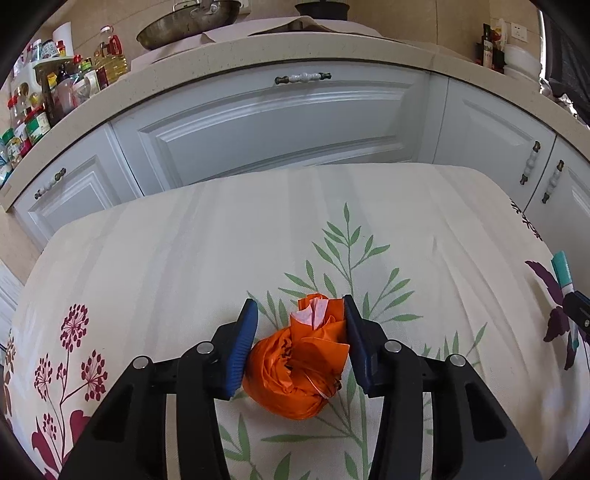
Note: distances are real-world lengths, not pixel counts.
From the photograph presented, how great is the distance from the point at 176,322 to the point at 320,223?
5.20 inches

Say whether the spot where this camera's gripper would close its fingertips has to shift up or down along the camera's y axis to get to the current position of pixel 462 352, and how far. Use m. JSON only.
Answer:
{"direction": "down", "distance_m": 0.029}

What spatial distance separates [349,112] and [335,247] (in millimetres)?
447

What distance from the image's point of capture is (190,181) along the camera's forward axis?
0.441 meters

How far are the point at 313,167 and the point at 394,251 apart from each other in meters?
0.137

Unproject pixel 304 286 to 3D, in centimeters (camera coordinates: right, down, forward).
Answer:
(0.4, 2.5, 14.4)

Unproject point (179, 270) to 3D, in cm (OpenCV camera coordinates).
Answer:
(-9.3, 1.8, 16.1)

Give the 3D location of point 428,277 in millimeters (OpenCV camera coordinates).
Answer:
(91, 21, 139)

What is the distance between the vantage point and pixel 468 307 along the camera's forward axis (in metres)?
0.119

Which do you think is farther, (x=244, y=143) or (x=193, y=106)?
(x=244, y=143)

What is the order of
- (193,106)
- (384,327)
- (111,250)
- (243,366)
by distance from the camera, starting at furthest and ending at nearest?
(193,106), (111,250), (384,327), (243,366)

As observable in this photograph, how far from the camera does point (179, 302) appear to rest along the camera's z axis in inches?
5.56

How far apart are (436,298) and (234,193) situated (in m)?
0.203

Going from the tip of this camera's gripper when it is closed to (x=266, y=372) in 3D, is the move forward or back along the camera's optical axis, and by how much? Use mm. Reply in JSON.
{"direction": "back", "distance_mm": 58}

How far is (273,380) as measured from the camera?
71mm

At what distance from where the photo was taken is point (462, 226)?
16.7 cm

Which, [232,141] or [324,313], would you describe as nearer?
[324,313]

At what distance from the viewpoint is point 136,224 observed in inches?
8.23

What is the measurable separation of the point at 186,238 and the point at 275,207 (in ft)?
0.280

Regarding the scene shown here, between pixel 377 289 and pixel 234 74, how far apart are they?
0.423 meters

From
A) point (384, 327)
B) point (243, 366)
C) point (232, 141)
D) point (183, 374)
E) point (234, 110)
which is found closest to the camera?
point (183, 374)

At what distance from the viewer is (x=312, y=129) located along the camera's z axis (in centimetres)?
46.4

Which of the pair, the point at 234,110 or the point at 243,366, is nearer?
the point at 243,366

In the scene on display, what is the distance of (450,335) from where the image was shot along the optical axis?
0.360 feet

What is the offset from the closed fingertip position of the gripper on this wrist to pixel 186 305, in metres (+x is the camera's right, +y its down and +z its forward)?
(-0.078, 0.005, 0.009)

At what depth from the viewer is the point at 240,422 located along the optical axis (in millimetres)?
90

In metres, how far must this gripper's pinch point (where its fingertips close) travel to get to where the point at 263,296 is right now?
0.025
